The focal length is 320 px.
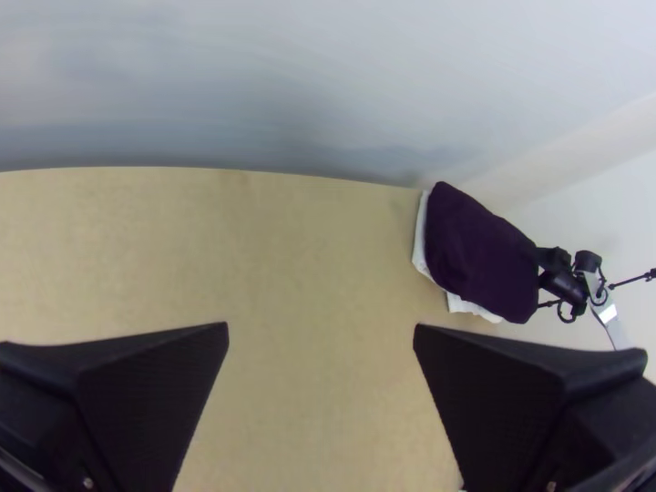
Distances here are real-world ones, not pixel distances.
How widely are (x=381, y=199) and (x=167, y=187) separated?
36.4 cm

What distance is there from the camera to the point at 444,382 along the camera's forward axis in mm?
86

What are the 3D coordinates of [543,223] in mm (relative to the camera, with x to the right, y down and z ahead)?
(1310, -141, 1583)

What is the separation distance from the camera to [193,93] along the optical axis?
37.6 centimetres

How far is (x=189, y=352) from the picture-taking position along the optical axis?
0.08 m

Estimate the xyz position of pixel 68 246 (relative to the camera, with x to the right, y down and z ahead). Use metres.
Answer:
(-0.261, -0.001, 0.238)

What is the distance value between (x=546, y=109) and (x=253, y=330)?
2.669ft

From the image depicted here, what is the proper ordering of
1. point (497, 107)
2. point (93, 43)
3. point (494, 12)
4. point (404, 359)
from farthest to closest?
point (497, 107)
point (404, 359)
point (494, 12)
point (93, 43)

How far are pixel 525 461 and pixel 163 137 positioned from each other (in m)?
0.55

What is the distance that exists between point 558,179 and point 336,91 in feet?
4.51

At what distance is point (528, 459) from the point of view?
4.4 centimetres

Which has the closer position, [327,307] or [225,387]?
[225,387]

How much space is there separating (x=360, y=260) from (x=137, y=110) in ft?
1.33

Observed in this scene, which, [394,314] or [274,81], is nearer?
[274,81]

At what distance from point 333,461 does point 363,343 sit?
174 mm

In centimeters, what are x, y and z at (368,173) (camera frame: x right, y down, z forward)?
(10.6, -18.8, 79.8)

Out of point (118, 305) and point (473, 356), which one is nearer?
point (473, 356)

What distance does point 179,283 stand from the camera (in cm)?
30.6

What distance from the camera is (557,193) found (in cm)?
150.6

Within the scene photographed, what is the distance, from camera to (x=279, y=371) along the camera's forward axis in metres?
0.34

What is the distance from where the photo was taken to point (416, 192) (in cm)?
63.8

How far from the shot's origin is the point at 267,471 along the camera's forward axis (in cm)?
29.0

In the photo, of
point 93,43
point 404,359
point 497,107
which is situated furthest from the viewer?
point 497,107
